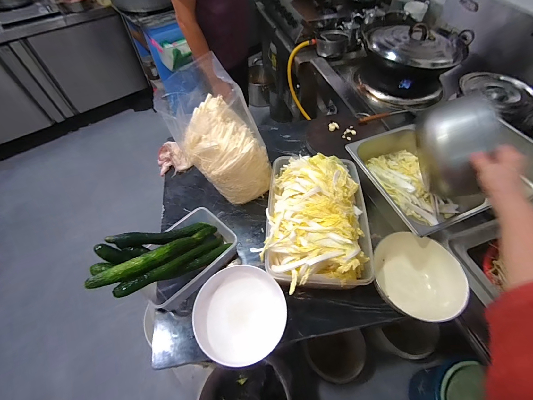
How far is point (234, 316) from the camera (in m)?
0.53
